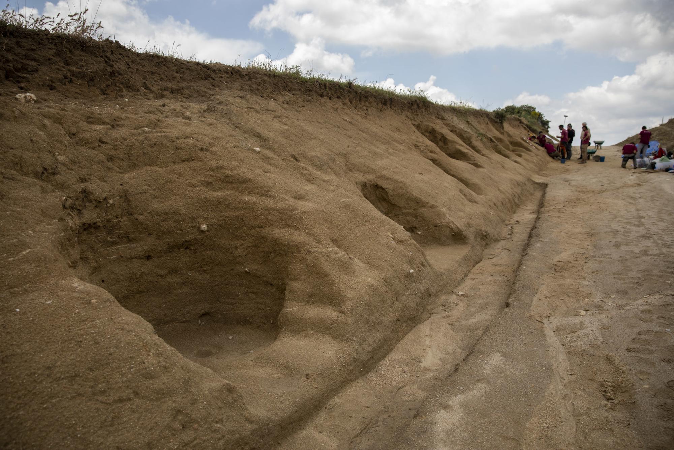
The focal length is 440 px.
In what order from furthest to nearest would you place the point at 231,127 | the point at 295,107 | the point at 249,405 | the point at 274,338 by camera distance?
the point at 295,107 > the point at 231,127 > the point at 274,338 > the point at 249,405

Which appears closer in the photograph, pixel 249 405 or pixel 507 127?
pixel 249 405

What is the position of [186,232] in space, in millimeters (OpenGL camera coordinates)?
(-1268, -61, -3684)

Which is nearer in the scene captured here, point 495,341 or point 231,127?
point 495,341

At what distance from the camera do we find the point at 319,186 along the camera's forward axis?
4715 mm

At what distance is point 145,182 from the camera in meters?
3.68

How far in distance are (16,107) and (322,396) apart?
3.20m

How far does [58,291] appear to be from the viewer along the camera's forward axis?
8.14ft

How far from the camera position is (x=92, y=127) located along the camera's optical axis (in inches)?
149

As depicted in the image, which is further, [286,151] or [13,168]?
[286,151]

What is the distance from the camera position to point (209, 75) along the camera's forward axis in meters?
5.68

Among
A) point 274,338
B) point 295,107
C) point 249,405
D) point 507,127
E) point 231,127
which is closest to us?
point 249,405

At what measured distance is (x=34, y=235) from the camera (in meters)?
2.70

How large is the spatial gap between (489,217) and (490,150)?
4.99 m

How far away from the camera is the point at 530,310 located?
13.3 feet

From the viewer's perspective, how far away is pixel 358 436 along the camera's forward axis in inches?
107

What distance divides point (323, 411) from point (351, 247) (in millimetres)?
1629

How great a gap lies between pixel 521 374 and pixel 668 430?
870 mm

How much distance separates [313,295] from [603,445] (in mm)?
2133

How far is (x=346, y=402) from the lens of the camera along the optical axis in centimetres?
300

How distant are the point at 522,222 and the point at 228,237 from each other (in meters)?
5.77

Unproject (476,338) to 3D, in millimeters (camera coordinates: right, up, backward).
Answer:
(1201, -980, -3777)

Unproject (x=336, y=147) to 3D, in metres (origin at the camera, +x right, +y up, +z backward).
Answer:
(-0.01, 1.04, -5.85)
